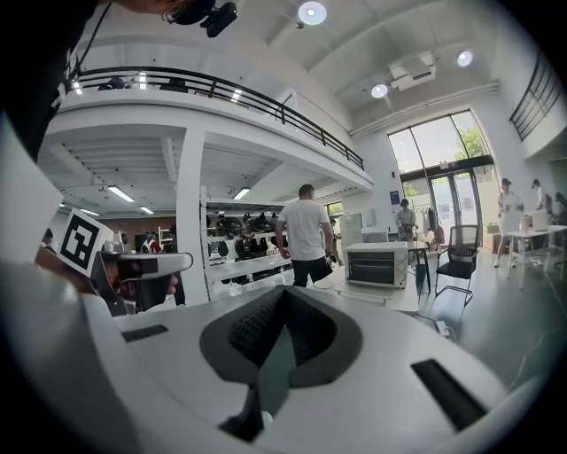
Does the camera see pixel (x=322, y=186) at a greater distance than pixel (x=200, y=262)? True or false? true
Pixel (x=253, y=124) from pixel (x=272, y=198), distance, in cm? 381
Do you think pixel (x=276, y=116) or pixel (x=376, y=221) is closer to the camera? pixel (x=276, y=116)
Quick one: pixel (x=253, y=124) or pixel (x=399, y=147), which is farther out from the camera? pixel (x=399, y=147)
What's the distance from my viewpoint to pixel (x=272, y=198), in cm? 544
